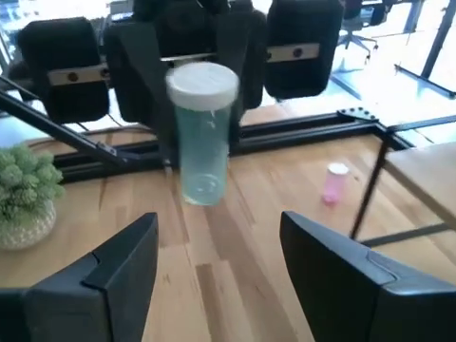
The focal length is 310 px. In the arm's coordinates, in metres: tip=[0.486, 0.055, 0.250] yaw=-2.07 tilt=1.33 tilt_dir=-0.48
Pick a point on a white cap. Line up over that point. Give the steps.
White cap: pixel (202, 82)
Where the gripper would land: below the picture
Error right in the picture ≈ -0.005 m
Error up in the picture ≈ 0.029 m
Picture right, in the arm's axes = (cos(yaw), sin(yaw)) = (cos(-2.07), sin(-2.07)) = (-0.479, -0.878)
Picture up, in the arm's axes = (-sin(yaw), cos(yaw)) = (0.878, -0.479)
Move = error right · picture right + error up · picture up = -0.005 · (-0.479, -0.878) + 0.029 · (0.878, -0.479) = (0.028, -0.010) m
Goal = tip + move = (0.486, 0.055) + (0.028, -0.010) = (0.514, 0.045) m
Distance to move = √(0.028² + (-0.010)²) = 0.030 m
Lined up already (within 0.02 m)? 0.030 ≥ 0.02, so no
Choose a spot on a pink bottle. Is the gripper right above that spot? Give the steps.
Pink bottle: pixel (337, 172)
Where the gripper would land: below the picture
Error right in the picture ≈ 0.172 m
Error up in the picture ≈ 0.275 m
Picture right, in the arm's axes = (cos(yaw), sin(yaw)) = (cos(-2.07), sin(-2.07)) = (-0.479, -0.878)
Picture up, in the arm's axes = (-sin(yaw), cos(yaw)) = (0.878, -0.479)
Move = error right · picture right + error up · picture up = 0.172 · (-0.479, -0.878) + 0.275 · (0.878, -0.479) = (0.159, -0.283) m
Goal = tip + move = (0.486, 0.055) + (0.159, -0.283) = (0.645, -0.228) m
Distance to move = √(0.159² + (-0.283)²) = 0.325 m
Lined up (within 0.02 m)? 0.325 ≥ 0.02, so no
